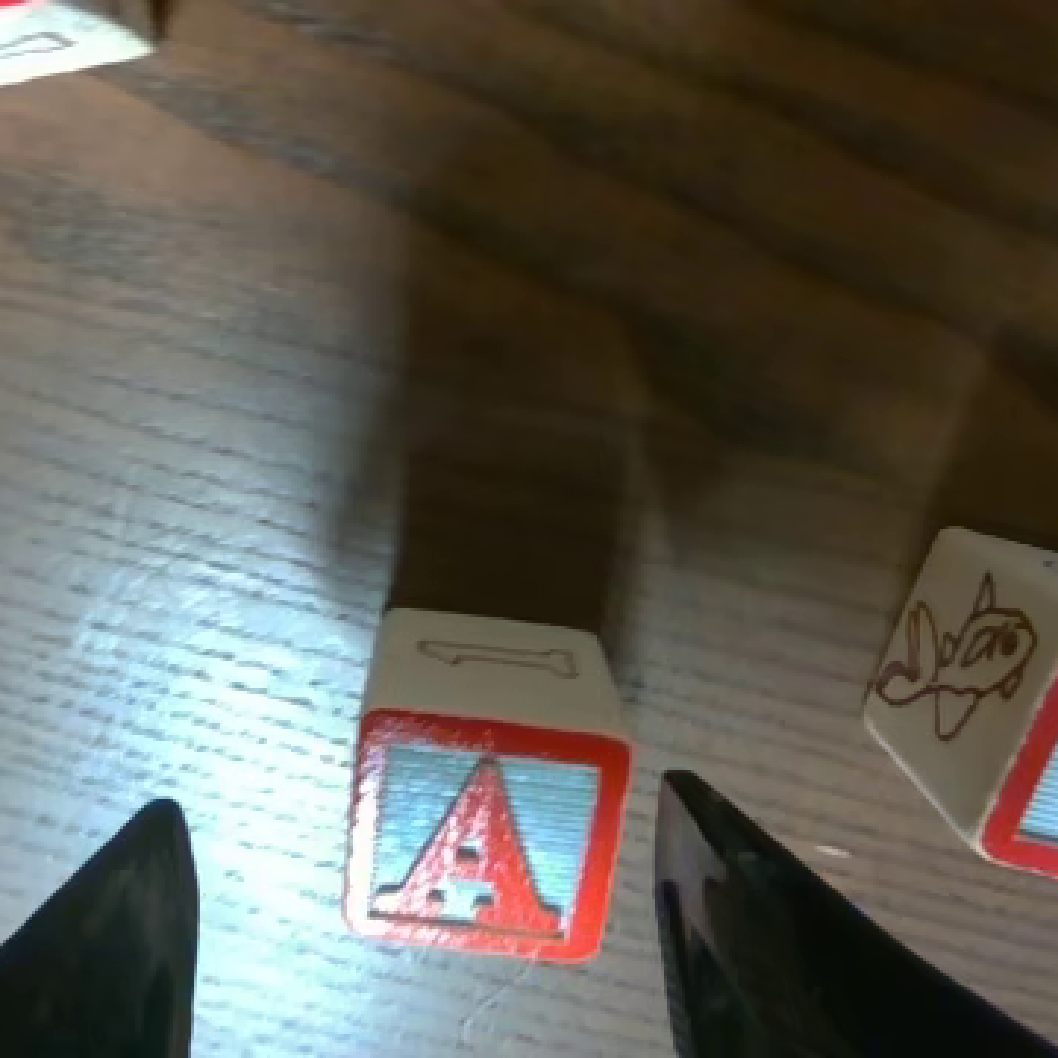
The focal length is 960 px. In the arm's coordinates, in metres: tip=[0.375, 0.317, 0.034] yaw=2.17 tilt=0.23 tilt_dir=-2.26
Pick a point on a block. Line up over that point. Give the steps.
Block: at (489, 736)
Going straight down, the gripper lands at: (404, 825)
Error right in the image: about 0.009 m
Error up in the image: about 0.011 m
Image right, in the arm's axes = (cos(yaw), sin(yaw)) = (cos(2.17), sin(2.17)) = (-0.564, 0.826)
Image up, in the arm's axes = (-sin(yaw), cos(yaw)) = (-0.826, -0.564)
Move = error right * image right + error up * image up = 0.009 * (-0.564, 0.826) + 0.011 * (-0.826, -0.564) = (-0.014, 0.001) m
Goal = tip + move = (0.375, 0.317) + (-0.014, 0.001) = (0.361, 0.318) m
Length of the move = sqrt((-0.014)^2 + 0.001^2) = 0.014 m
Lined up before moving (within 0.02 m)? 0.014 < 0.02, so yes
